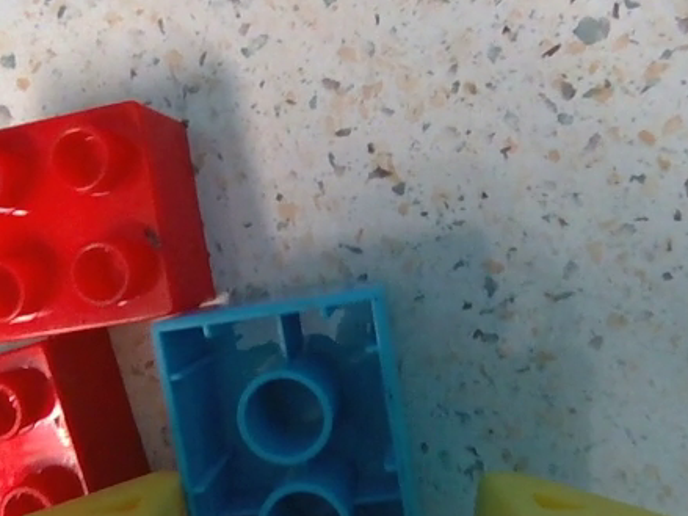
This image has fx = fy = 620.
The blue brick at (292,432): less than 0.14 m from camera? Yes.
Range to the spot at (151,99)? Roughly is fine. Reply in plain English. Estimated at 0.11 m.
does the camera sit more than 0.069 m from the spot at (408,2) Yes.
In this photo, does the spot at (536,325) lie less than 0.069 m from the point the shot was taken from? No.
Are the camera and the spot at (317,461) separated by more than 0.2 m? No.
